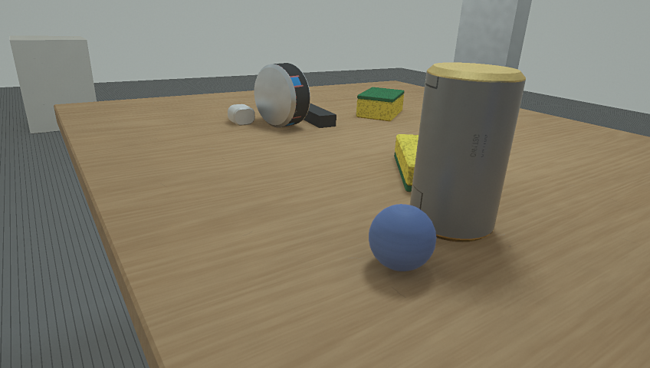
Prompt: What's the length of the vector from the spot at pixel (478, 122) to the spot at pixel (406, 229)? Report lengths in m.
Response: 0.088

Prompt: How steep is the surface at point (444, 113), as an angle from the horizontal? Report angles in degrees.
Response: 90

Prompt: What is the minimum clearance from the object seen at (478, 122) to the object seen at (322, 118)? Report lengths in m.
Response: 0.269

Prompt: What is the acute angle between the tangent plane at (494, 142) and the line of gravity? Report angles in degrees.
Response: 0

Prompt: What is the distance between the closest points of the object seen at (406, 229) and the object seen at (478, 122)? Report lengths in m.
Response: 0.028

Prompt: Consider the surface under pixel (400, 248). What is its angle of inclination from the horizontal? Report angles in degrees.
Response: 79

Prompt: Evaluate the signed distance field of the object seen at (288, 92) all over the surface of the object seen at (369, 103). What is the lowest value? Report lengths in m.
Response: 0.108

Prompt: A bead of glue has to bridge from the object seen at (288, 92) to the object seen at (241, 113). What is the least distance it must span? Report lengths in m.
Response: 0.007

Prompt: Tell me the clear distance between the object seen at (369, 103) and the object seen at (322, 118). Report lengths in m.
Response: 0.059

